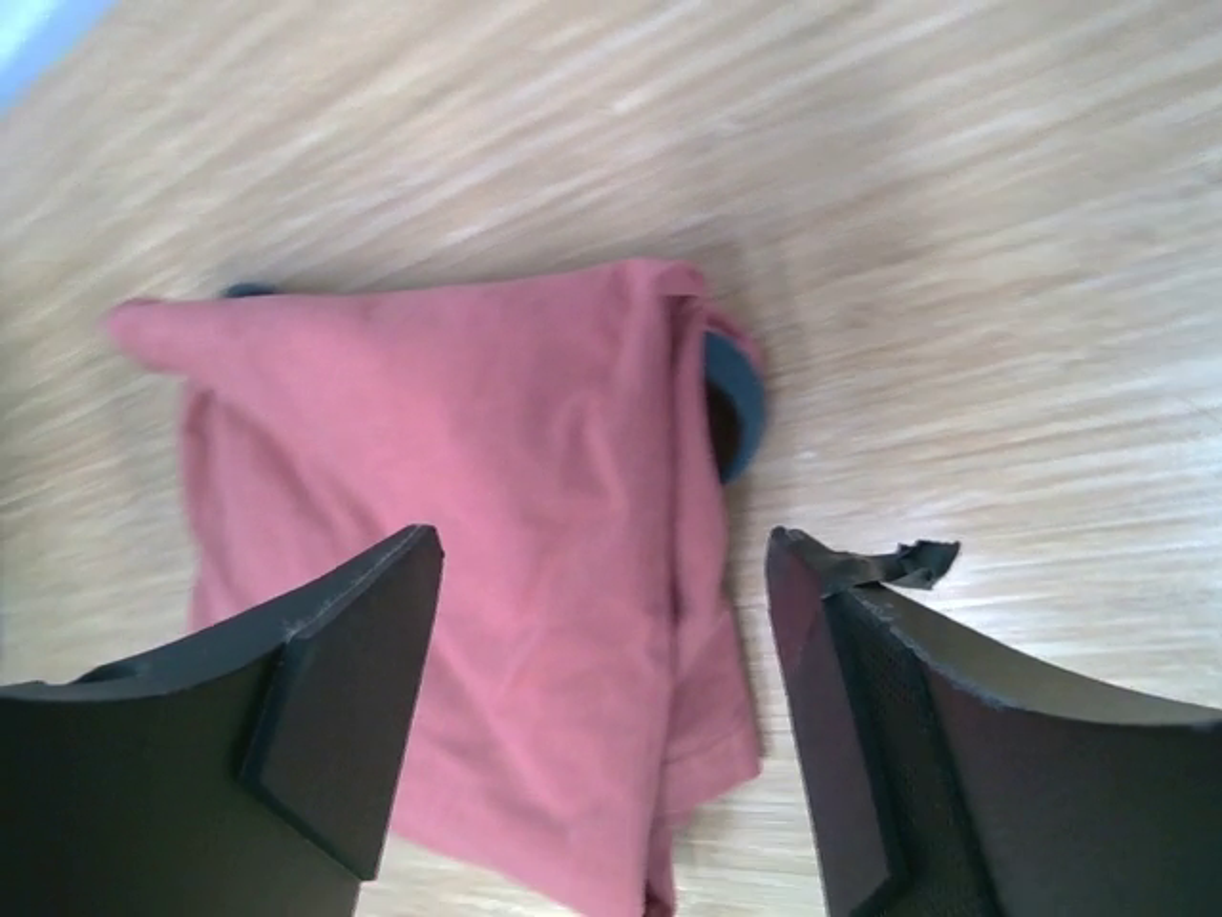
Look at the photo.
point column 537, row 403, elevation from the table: 3.9 centimetres.
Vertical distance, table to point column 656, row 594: 3.3 centimetres.
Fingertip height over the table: 10.7 centimetres.
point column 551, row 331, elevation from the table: 3.7 centimetres.
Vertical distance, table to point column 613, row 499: 3.6 centimetres.
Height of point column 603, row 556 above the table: 3.5 centimetres.
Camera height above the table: 23.1 centimetres.
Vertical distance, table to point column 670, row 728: 2.6 centimetres.
